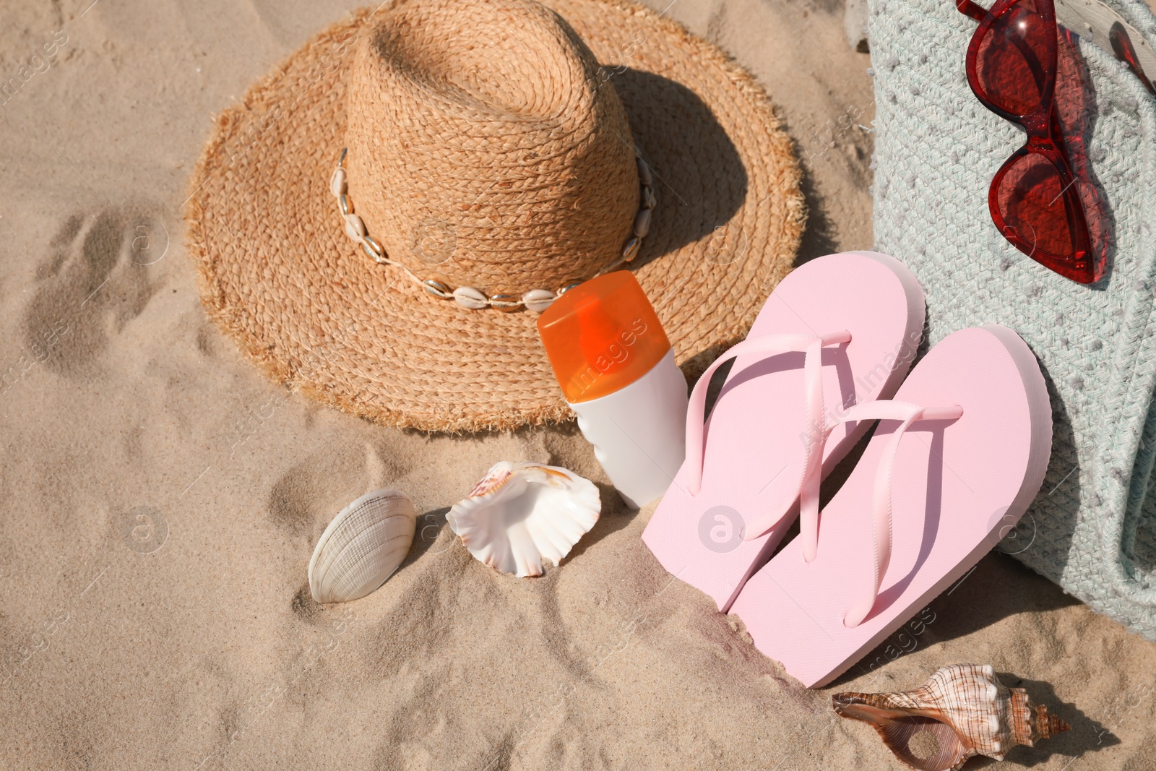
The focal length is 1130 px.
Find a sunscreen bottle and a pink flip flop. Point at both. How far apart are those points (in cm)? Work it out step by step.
Sunscreen bottle: pixel (621, 381), depth ~ 61.9 cm
Pink flip flop: pixel (909, 506), depth ~ 60.0 cm
Difference in the image plane ~ 16.6 cm
Depth difference = 61.9 - 60.0 = 1.9 cm
Straight-line distance = sqrt(difference in the image plane**2 + depth difference**2) = sqrt(16.6**2 + 1.9**2) = 16.7 cm
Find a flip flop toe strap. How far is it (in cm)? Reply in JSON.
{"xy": [881, 488], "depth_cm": 57.2}
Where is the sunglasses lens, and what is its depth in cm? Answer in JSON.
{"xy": [1037, 208], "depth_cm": 55.2}
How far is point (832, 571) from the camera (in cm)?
61.1
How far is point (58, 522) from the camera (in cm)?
66.2
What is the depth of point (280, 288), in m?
0.69
